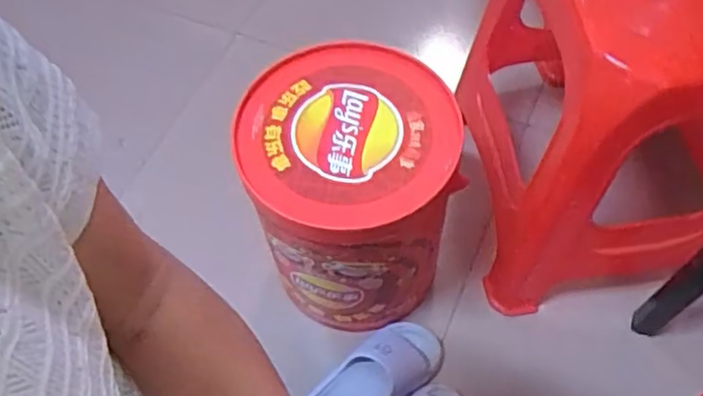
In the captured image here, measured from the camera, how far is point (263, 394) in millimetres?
351

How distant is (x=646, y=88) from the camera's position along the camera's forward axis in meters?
0.617

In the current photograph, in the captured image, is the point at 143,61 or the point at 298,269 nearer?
the point at 298,269

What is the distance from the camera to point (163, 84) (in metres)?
1.533

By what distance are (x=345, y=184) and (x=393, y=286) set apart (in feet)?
0.688

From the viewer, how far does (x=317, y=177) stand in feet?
2.241

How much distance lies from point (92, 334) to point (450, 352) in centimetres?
71.8

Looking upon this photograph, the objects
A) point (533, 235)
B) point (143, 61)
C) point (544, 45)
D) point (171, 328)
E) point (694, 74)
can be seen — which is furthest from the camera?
point (143, 61)

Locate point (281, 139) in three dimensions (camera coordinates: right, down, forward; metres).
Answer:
(-0.078, -0.066, 0.711)

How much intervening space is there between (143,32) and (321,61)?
0.906m

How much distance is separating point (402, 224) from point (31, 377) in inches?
18.61

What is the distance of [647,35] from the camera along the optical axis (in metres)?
0.675

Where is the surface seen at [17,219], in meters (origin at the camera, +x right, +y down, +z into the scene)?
(-0.122, 0.008, 0.230)

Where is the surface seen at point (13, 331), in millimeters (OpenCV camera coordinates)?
(-119, 47, 223)

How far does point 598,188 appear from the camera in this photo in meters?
0.762

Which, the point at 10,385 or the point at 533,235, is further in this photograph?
the point at 533,235

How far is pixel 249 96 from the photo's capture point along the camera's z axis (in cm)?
71.5

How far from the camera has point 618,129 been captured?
0.685m

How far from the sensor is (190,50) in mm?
1417

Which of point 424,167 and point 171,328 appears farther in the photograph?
point 424,167

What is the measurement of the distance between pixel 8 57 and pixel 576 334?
87.5 cm

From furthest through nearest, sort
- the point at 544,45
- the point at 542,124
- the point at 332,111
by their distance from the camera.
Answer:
1. the point at 542,124
2. the point at 544,45
3. the point at 332,111

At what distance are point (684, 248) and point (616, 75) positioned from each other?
31.7cm
